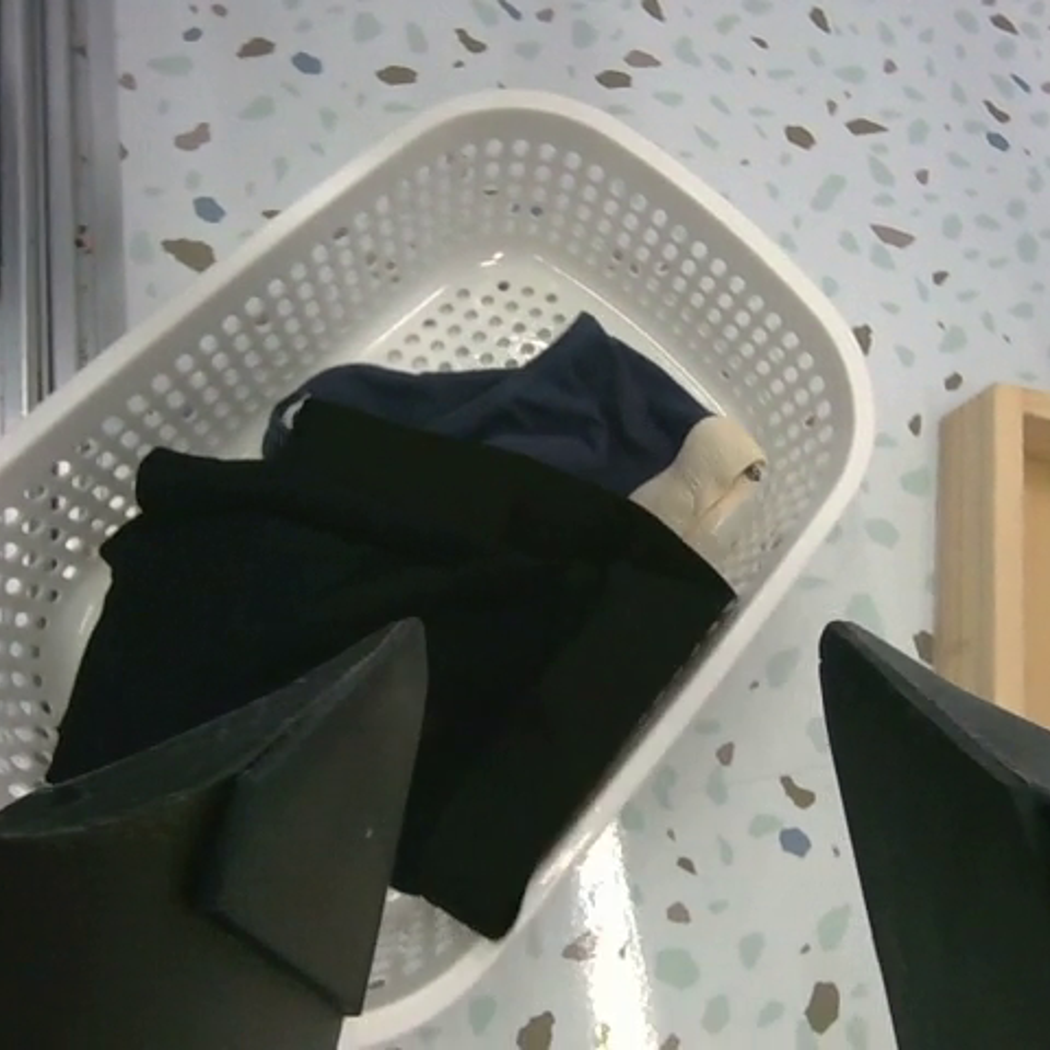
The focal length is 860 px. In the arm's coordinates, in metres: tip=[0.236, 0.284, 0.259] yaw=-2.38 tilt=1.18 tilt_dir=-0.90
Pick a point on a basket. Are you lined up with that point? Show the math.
Basket: pixel (512, 213)
Going straight down, the gripper lands at: (530, 716)
Offset right in the picture: about -0.011 m
Offset up in the picture: about 0.243 m
Picture right, in the arm's axes = (cos(yaw), sin(yaw)) = (cos(-2.38), sin(-2.38)) = (-0.724, -0.690)
Picture up, in the arm's axes = (-sin(yaw), cos(yaw)) = (0.690, -0.724)
Move = offset right * picture right + offset up * picture up = -0.011 * (-0.724, -0.690) + 0.243 * (0.690, -0.724) = (0.176, -0.168) m
New position = tip + move = (0.236, 0.284) + (0.176, -0.168) = (0.412, 0.116) m
Length of the move = sqrt(0.176^2 + (-0.168)^2) = 0.243 m
Lined up (within 0.02 m)? 0.243 >= 0.02, so no
